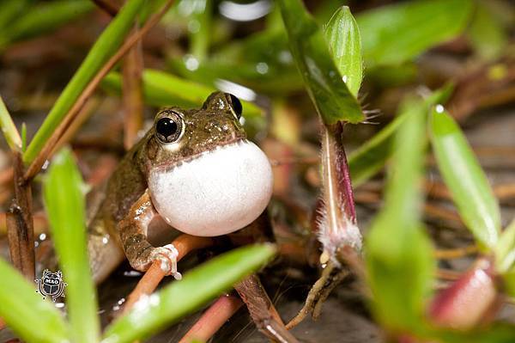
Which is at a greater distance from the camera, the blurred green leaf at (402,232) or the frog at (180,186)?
The frog.
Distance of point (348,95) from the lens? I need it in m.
0.137 m.
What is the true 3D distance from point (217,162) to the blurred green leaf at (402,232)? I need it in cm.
5.1 cm.
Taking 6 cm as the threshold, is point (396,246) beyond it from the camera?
Yes.
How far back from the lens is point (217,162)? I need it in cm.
14.9 cm.
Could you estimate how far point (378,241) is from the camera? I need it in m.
0.105 m.
